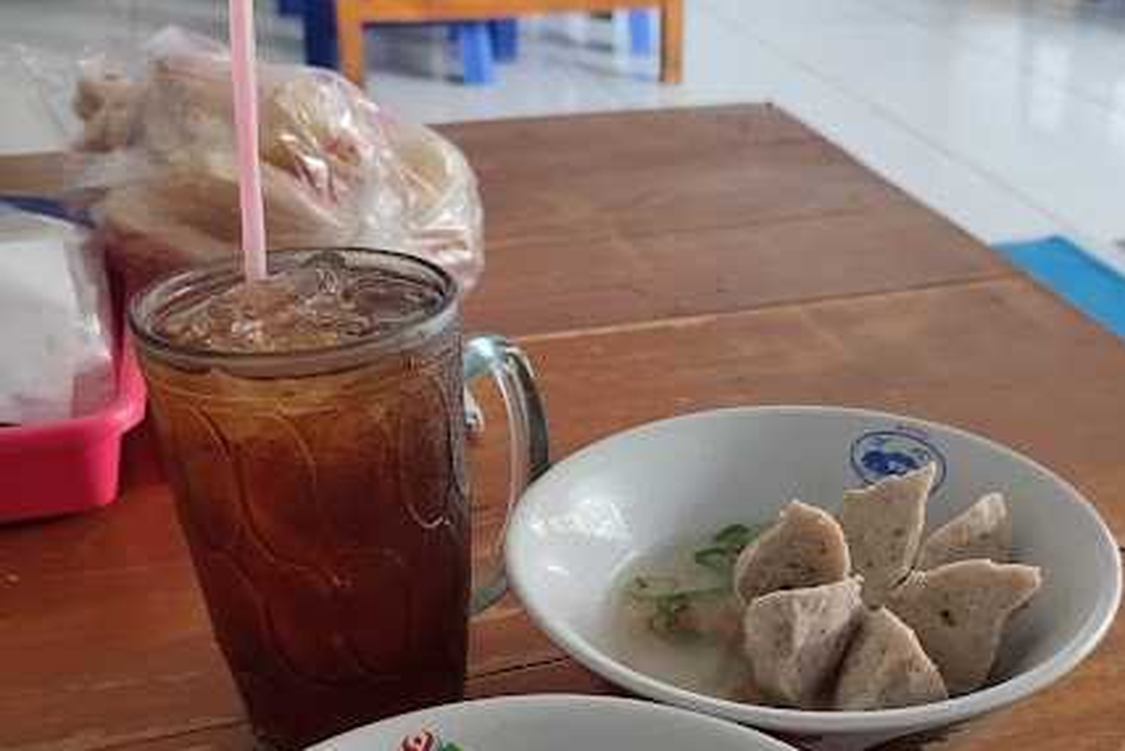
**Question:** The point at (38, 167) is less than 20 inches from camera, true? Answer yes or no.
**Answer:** no

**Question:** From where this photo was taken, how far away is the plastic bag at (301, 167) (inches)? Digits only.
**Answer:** 26.7

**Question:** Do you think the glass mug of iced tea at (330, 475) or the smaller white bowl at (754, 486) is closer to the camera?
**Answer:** glass mug of iced tea

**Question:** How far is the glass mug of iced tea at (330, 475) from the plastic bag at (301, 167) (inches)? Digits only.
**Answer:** 9.1

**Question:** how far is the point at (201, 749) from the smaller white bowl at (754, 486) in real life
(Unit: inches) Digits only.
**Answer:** 6.3

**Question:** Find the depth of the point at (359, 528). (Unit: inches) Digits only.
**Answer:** 19.3

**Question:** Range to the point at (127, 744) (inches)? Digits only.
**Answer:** 20.4

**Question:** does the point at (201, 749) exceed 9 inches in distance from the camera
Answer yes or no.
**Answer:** yes

